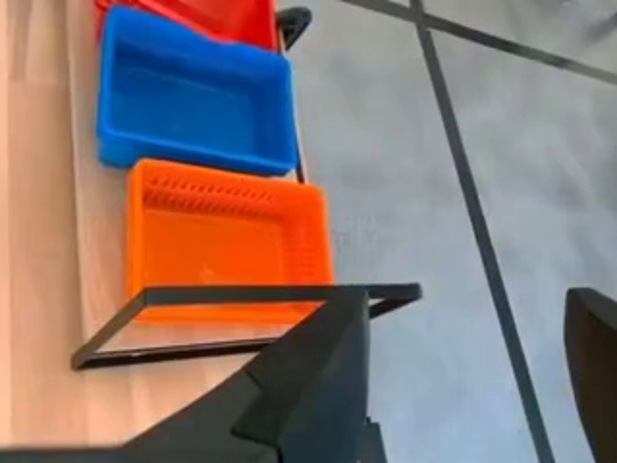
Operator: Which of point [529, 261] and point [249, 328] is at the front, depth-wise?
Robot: The closer one is point [249, 328].
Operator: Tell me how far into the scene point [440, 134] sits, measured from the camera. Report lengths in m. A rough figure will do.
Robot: 2.2m.
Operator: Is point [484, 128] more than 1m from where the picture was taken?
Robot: yep
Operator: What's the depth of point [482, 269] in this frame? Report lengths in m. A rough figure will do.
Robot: It's 2.0m away.
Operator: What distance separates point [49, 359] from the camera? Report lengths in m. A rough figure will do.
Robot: Close to 0.5m.
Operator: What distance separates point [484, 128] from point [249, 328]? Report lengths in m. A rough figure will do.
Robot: About 2.0m, straight-line.
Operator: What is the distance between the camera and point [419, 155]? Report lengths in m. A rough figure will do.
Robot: It's 2.1m away.
